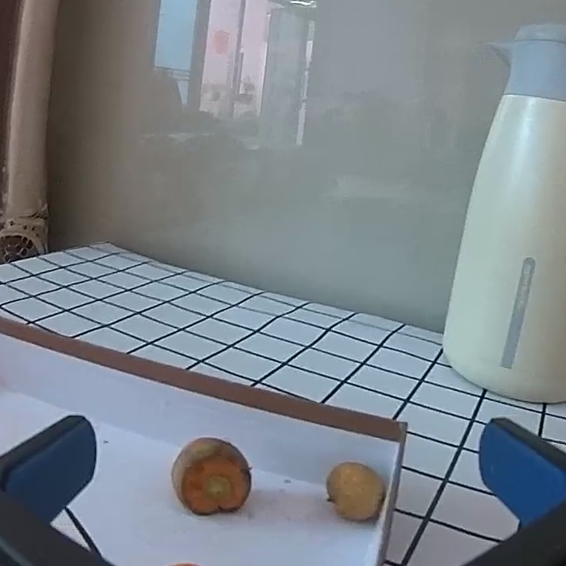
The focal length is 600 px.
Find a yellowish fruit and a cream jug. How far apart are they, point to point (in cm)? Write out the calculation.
Yellowish fruit: at (355, 491), depth ≈ 26.5 cm
Cream jug: at (552, 235), depth ≈ 38.7 cm
Gap in the image plane ≈ 20.1 cm
Depth gap = 38.7 - 26.5 = 12.2 cm
Distance = √(gap in the image plane² + depth gap²) = √(20.1² + 12.2²) = 23.5 cm
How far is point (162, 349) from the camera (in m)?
0.44
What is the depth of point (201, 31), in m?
0.62
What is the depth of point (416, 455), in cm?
34.0
